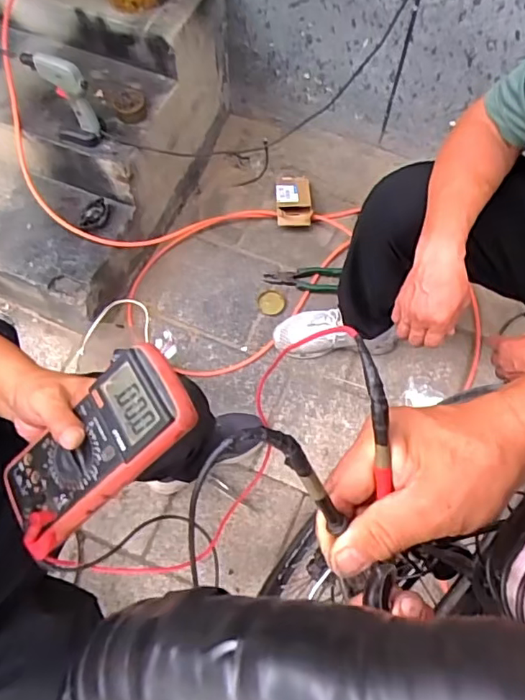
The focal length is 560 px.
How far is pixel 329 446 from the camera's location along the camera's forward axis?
118.6 cm

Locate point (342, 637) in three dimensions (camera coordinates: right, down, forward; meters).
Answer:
(0.015, 0.054, 0.105)

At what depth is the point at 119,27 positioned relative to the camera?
3.555ft

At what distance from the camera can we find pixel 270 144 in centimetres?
144.1

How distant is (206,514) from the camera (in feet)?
3.680

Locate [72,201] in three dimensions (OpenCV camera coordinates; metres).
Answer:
(-0.407, -0.318, 1.189)

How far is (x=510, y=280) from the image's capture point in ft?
3.022

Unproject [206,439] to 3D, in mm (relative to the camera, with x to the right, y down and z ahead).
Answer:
(-86, 137, 848)

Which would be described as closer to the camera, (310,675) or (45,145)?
(310,675)

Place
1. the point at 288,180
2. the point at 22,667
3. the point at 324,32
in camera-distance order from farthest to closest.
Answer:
the point at 288,180, the point at 324,32, the point at 22,667

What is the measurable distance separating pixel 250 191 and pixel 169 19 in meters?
0.455

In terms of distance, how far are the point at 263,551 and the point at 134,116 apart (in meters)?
0.902

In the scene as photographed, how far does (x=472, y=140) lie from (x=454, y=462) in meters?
0.622

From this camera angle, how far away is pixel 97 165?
3.661ft

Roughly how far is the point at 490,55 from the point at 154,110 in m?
0.694

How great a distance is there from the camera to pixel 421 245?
75.7cm

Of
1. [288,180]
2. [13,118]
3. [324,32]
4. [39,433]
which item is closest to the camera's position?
[39,433]

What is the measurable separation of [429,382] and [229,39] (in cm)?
90.0

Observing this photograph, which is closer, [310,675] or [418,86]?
[310,675]

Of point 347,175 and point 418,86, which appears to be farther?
point 347,175

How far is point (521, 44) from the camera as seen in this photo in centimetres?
109.1

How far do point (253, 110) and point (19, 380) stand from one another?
3.807 feet

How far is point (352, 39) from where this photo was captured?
3.933 ft
